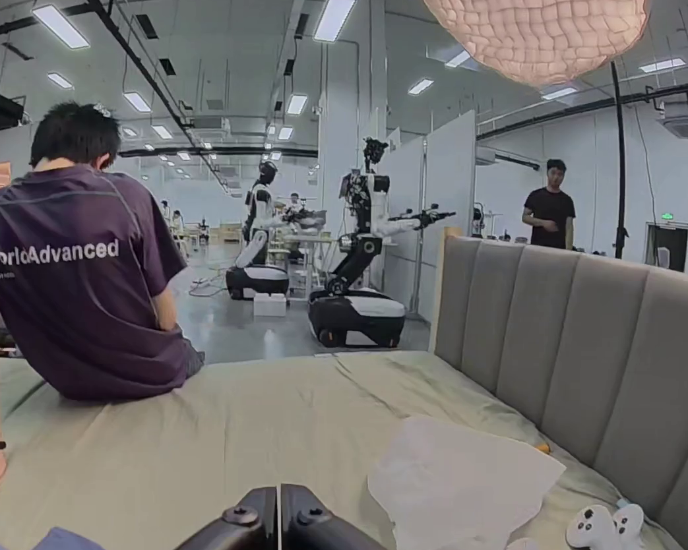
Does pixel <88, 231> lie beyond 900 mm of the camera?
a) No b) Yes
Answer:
a) No
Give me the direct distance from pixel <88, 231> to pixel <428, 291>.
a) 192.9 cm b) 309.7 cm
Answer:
b) 309.7 cm
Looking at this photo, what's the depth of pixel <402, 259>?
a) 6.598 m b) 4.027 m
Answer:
b) 4.027 m
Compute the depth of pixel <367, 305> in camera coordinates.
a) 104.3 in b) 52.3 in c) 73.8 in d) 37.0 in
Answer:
a) 104.3 in
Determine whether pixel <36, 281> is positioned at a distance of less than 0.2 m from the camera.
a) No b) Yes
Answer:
a) No
